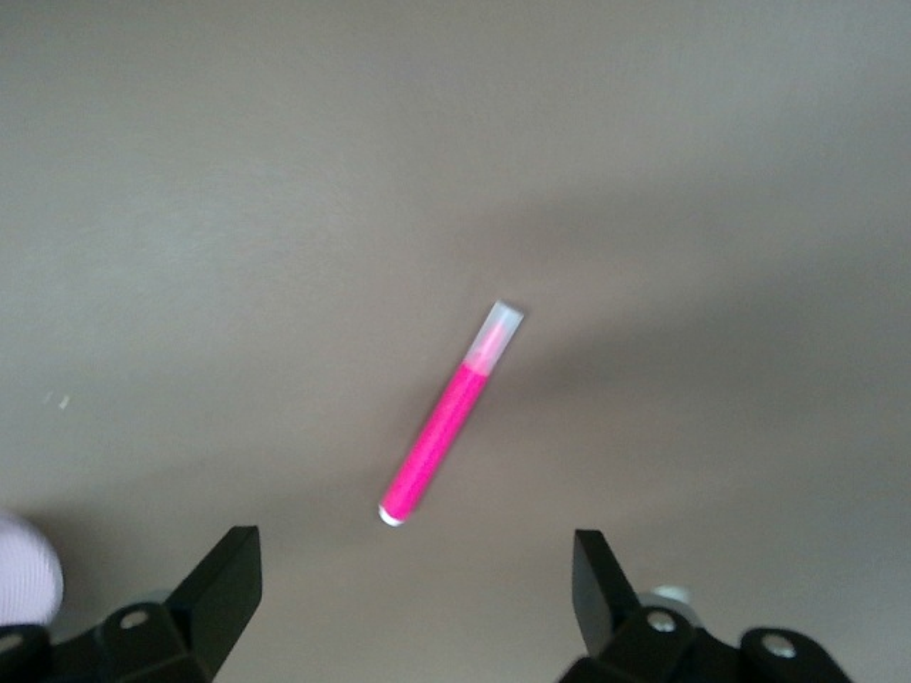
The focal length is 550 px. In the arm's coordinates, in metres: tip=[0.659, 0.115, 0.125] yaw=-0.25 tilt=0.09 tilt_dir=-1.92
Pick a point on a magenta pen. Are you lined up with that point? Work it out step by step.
Magenta pen: pixel (463, 390)
Where the gripper would land: (438, 407)
Offset right in the image ≈ 0.013 m
Offset up in the image ≈ 0.010 m
Image right, in the arm's axes = (cos(yaw), sin(yaw)) = (cos(-0.25), sin(-0.25)) = (0.969, -0.247)
Image up, in the arm's axes = (-sin(yaw), cos(yaw)) = (0.247, 0.969)
Move = offset right × image right + offset up × image up = 0.013 × (0.969, -0.247) + 0.010 × (0.247, 0.969) = (0.015, 0.006) m
Goal = tip + move = (0.659, 0.115) + (0.015, 0.006) = (0.674, 0.121) m
Length of the move = √(0.015² + 0.006²) = 0.016 m
Lined up (within 0.02 m)? 0.016 < 0.02, so yes
